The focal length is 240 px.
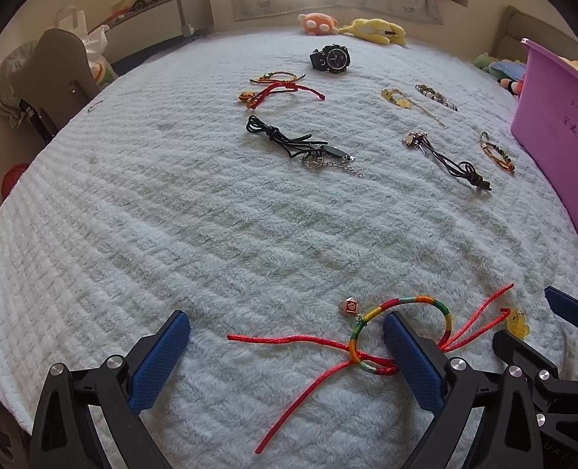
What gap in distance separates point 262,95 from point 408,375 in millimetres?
267

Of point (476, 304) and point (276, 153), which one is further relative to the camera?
point (276, 153)

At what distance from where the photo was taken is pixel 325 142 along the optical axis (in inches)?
6.99

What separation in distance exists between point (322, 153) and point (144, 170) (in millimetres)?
154

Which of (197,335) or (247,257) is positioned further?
(247,257)

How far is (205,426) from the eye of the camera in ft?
0.25

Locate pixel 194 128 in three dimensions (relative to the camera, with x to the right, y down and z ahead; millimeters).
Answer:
(-97, -111, 216)

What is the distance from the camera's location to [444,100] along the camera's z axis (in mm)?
279

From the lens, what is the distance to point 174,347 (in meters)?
0.09

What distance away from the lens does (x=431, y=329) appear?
3.83 inches

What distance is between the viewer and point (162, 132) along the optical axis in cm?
22.0

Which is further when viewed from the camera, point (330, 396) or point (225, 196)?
point (225, 196)

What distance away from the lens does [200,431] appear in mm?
73

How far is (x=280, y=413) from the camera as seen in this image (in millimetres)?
80

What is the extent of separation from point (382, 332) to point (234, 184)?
0.13 metres

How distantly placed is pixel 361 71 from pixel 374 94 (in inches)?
4.95

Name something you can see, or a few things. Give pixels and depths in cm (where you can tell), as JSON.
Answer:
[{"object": "bed", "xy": [209, 227], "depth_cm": 13.8}, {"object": "rainbow bracelet", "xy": [389, 304]}]

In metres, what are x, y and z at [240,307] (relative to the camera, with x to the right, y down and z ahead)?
(-0.023, 0.035, 0.110)
